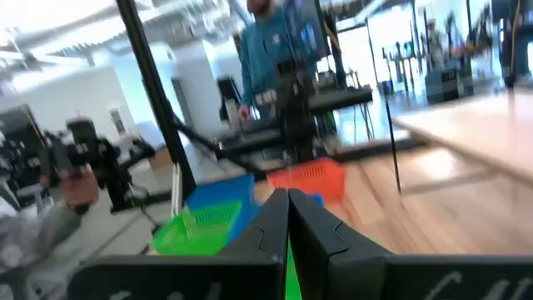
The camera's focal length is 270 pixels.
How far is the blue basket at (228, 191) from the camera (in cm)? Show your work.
Physical size ≈ 16.0 cm
Edge pixels: (186, 205), (252, 189)
Size in pixels = √((252 − 186)² + (205 − 189)²) = 68 px
Distance from the camera = focal length × physical size ÷ size in pixels = 270 × 16.0 ÷ 68 = 63.5 cm
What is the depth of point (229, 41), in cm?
373.7
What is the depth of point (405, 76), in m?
3.453
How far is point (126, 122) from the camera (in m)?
3.788
